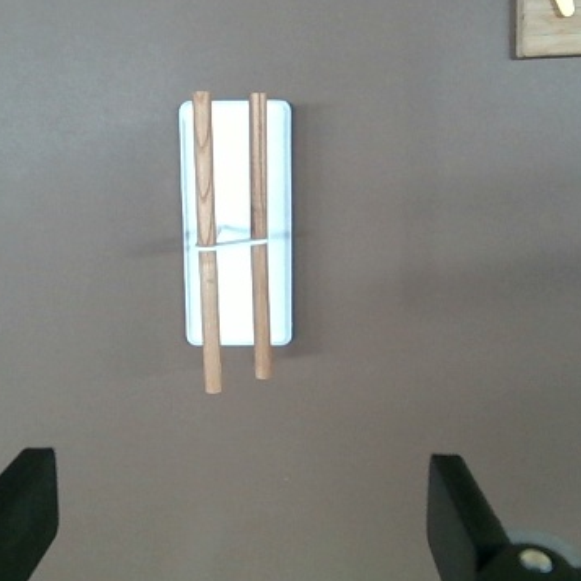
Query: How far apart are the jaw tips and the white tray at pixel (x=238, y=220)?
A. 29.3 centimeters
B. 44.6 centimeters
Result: B. 44.6 centimeters
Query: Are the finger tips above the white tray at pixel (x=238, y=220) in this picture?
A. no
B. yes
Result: A. no
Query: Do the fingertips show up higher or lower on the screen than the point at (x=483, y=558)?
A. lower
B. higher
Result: B. higher
